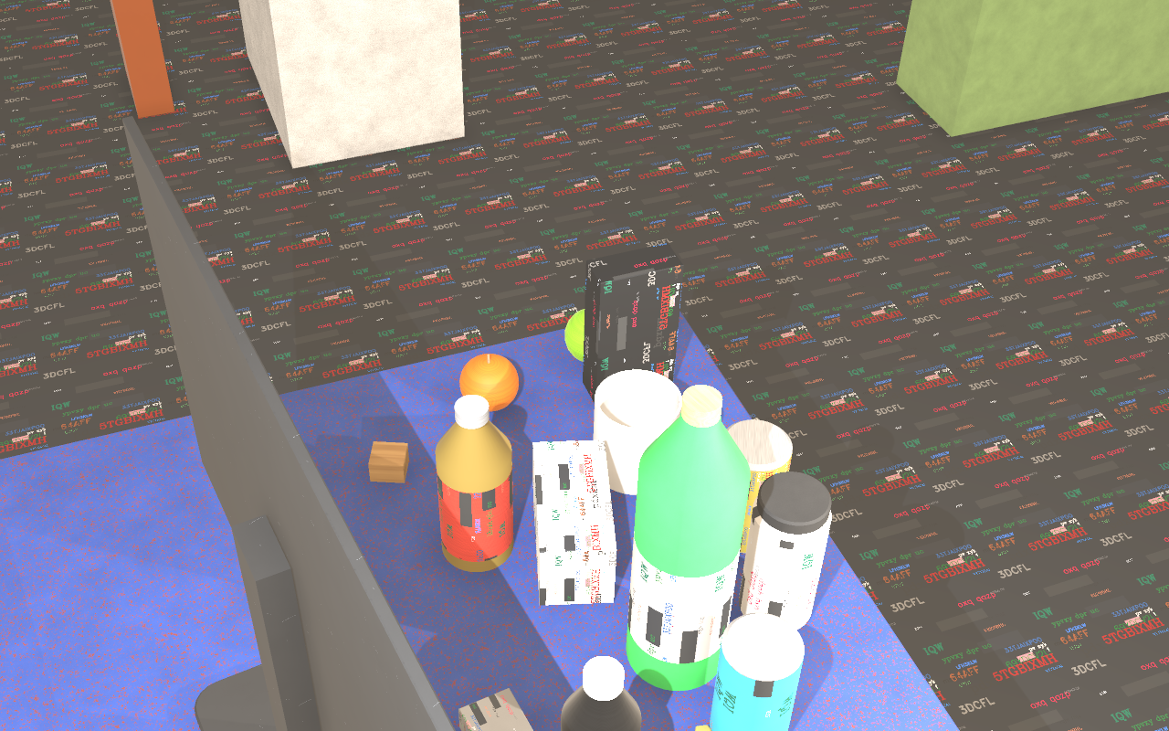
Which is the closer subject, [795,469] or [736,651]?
[736,651]

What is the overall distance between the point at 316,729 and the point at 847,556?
162.0cm

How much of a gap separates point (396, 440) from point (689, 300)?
1714mm

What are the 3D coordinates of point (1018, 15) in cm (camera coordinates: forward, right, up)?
(340.4, 106.1, 85.6)

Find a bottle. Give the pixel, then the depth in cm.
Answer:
(475, 489), 123.4 cm

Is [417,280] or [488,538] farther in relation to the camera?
[417,280]

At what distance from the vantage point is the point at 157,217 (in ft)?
3.412

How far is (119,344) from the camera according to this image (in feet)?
9.612

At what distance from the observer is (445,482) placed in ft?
4.076

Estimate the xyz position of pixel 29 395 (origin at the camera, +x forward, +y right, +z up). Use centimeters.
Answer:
(281.1, -112.0, -6.0)

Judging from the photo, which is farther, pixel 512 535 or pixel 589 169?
pixel 589 169

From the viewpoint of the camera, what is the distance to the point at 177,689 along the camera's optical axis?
1.207 meters

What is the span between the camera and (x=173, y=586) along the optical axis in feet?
4.233

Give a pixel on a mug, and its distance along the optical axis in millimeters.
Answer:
(633,409), 1423 millimeters

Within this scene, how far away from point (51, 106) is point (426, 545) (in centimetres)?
271.9

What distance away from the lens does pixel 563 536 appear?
4.086 ft

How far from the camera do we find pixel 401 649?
27.49 inches

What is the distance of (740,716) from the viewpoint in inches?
44.34

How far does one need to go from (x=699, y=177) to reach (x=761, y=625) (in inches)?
95.00
